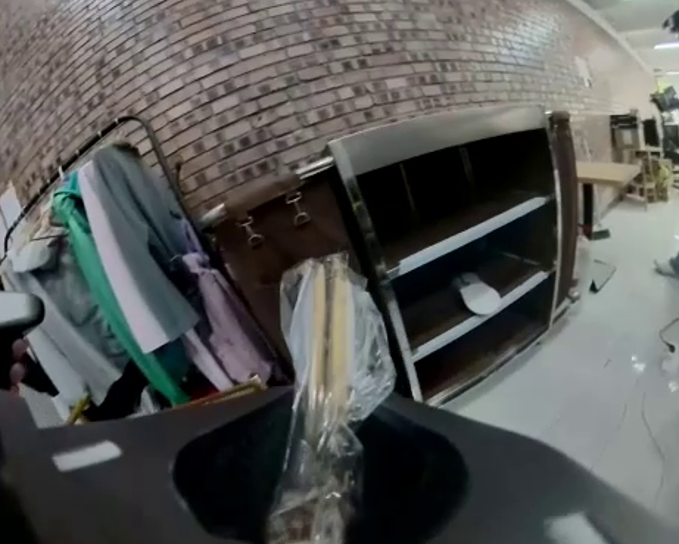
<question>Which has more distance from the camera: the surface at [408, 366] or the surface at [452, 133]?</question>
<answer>The surface at [408, 366].</answer>
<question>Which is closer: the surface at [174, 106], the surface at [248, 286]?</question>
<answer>The surface at [248, 286].</answer>
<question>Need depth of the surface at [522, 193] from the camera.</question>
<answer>Roughly 27 inches.</answer>
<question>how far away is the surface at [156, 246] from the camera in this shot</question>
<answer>Roughly 20 inches.</answer>
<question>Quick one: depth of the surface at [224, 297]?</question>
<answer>Roughly 24 inches.</answer>
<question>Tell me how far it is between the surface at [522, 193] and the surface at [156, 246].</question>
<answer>Roughly 48 inches.</answer>
